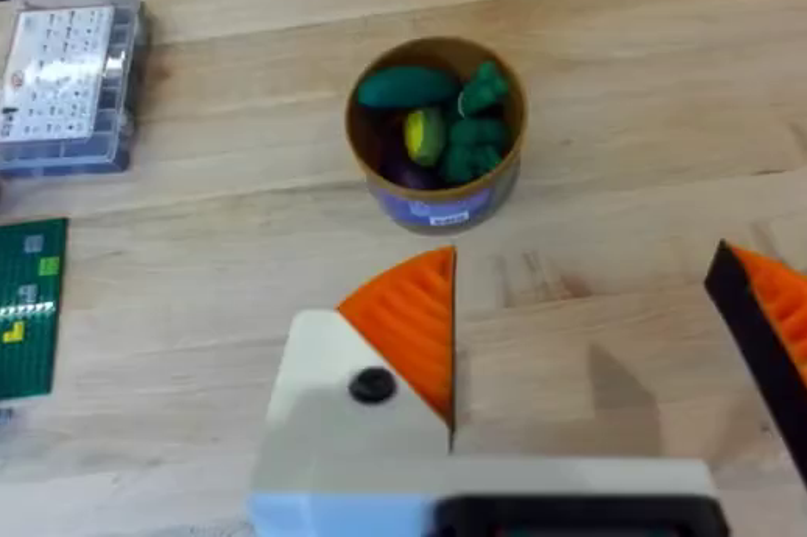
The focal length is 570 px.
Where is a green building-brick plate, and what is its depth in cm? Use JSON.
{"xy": [8, 302], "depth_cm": 43.9}
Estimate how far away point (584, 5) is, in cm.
47.0
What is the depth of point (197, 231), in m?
0.455
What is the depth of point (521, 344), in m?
0.416
